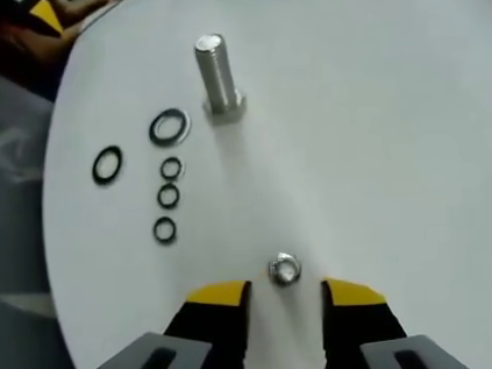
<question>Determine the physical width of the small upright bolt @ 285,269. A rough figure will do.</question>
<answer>~2 cm.</answer>
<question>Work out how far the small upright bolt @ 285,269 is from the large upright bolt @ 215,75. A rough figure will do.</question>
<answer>~13 cm.</answer>
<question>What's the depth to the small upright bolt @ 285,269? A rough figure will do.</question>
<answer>~14 cm.</answer>
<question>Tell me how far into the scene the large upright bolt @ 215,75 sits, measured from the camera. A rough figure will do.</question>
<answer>~14 cm.</answer>
